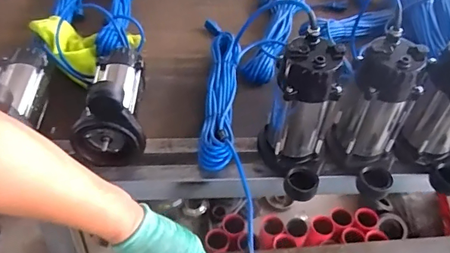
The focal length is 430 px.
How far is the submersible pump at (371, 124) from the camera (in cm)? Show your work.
Endpoints: (407, 39), (358, 190)
Real size ≈ 26.0 cm
Apparent size = √((407 - 358)² + (190 - 39)²) = 159 px
Distance from the camera = focal length · real size / apparent size = 430 · 26.0 / 159 = 70.3 cm
